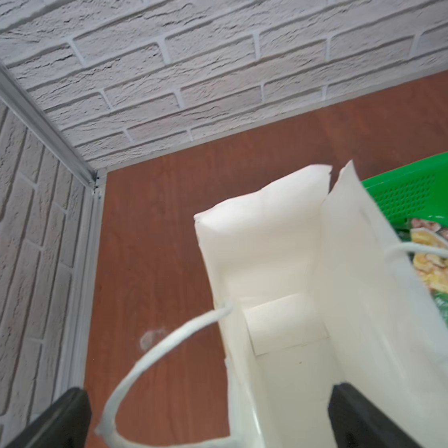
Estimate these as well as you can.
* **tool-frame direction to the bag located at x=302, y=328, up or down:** down
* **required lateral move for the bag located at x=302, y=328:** right
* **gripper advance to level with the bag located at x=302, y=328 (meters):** 0.223
